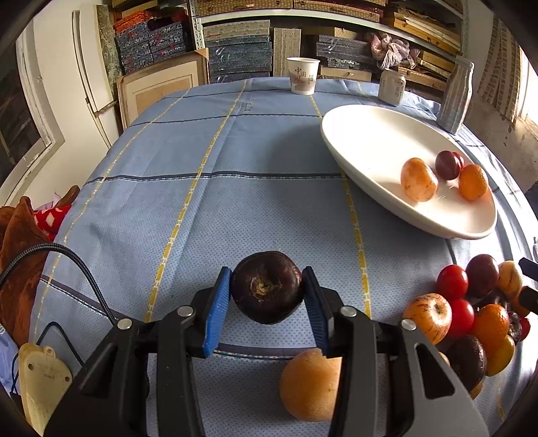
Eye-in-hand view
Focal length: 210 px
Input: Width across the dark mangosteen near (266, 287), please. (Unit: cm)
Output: 4.1
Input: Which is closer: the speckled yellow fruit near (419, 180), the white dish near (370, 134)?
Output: speckled yellow fruit
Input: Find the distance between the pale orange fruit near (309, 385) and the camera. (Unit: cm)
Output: 7.5
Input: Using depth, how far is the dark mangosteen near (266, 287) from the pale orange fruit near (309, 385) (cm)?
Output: 5.8
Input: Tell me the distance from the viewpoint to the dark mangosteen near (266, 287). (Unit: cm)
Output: 10.7
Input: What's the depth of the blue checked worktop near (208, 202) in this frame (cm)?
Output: 19.1
